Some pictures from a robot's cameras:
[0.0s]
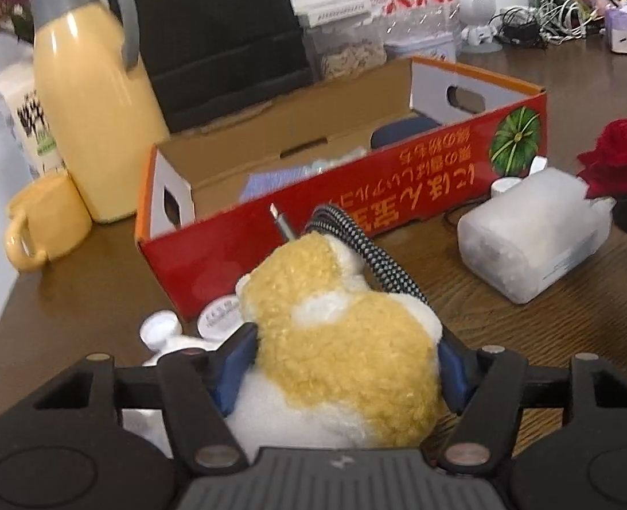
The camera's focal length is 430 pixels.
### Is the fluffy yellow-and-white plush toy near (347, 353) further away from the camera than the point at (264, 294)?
No.

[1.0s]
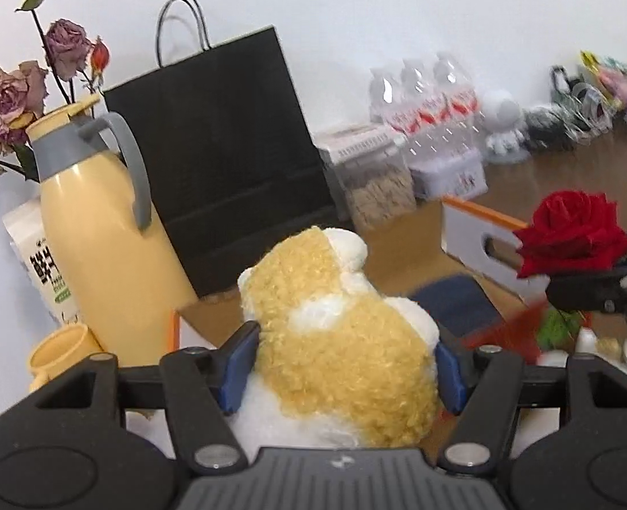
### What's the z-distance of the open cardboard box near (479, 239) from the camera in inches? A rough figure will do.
16

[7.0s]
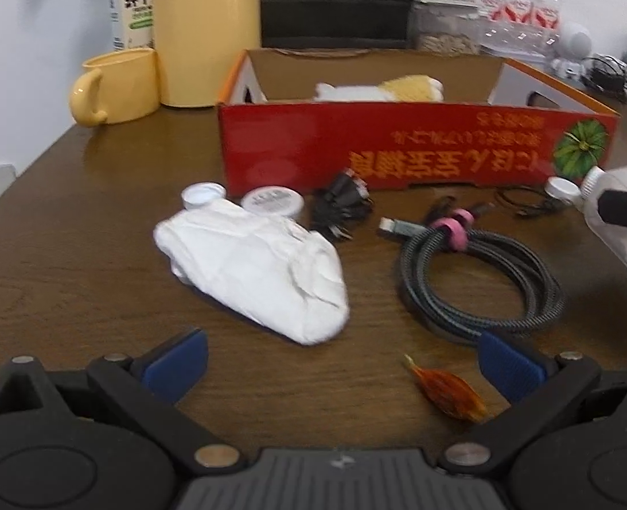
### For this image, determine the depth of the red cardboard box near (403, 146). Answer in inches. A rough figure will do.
11

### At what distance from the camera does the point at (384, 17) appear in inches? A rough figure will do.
22

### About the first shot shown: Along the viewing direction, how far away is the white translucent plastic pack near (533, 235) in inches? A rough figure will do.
8

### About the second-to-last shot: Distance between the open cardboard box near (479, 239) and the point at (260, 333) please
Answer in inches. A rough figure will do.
14

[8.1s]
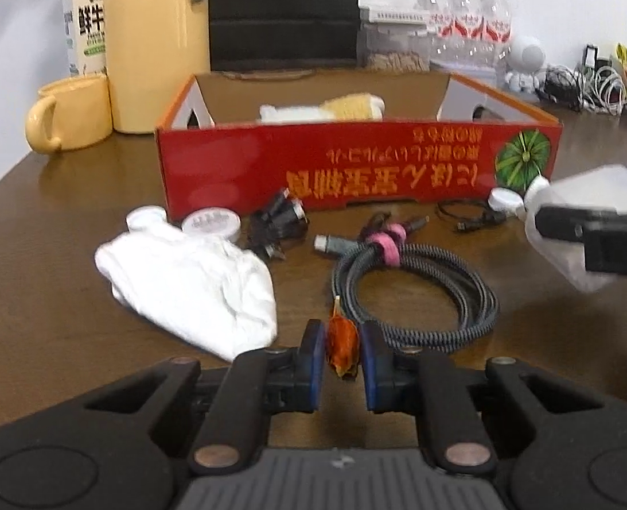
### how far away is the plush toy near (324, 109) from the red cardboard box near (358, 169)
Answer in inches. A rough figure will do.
4

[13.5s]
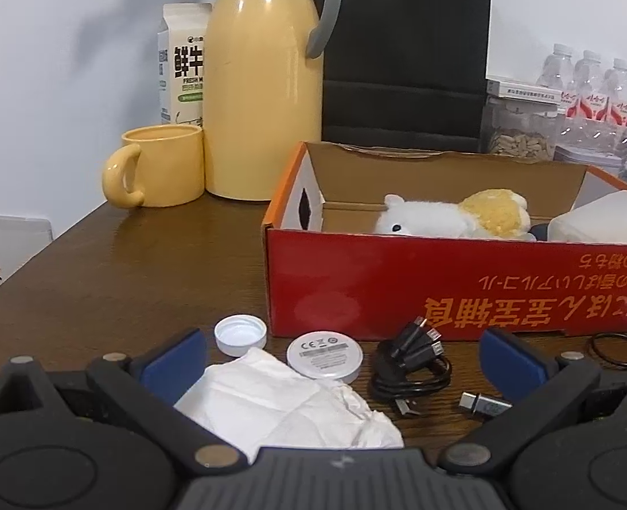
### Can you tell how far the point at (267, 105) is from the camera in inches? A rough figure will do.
17

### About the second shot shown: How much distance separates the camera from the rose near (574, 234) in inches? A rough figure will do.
6

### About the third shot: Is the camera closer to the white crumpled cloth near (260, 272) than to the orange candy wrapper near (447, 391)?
No.

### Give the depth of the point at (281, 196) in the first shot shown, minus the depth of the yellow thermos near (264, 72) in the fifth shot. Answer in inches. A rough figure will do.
-6

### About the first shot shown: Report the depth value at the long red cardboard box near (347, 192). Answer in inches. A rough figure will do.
11

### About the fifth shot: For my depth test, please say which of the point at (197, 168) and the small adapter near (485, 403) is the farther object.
point at (197, 168)

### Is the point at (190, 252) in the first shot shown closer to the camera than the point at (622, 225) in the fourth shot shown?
No.

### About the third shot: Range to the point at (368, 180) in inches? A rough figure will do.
12

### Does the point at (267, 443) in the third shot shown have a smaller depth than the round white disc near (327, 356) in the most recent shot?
Yes.

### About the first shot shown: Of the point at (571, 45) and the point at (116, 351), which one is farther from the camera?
point at (571, 45)

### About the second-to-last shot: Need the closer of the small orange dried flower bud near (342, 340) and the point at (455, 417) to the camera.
point at (455, 417)

